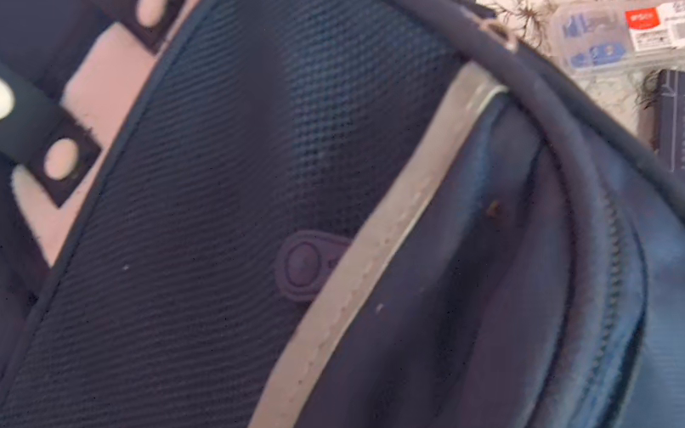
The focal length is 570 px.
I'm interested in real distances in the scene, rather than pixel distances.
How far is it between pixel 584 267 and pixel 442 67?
47mm

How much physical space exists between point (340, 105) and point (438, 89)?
0.022 metres

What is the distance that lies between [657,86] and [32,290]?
0.358 m

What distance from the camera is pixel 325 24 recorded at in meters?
0.128

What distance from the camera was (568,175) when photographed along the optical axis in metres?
0.088

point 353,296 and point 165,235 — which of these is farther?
point 165,235

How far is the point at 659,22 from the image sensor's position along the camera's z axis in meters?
0.360

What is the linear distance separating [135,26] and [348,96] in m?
0.131

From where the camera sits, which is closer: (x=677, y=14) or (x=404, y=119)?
(x=404, y=119)

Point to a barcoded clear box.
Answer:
(639, 30)

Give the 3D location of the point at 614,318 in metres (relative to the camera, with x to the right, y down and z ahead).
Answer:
(0.040, 0.014, 0.078)

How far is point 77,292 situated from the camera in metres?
0.171

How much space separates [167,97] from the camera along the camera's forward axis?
0.161 metres

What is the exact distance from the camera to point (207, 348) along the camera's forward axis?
5.30 inches

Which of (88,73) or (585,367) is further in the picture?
(88,73)

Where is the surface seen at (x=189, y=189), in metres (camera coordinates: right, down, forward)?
(-0.036, -0.004, 0.151)

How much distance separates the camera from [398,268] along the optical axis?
10.5 centimetres

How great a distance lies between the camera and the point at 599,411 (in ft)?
0.257
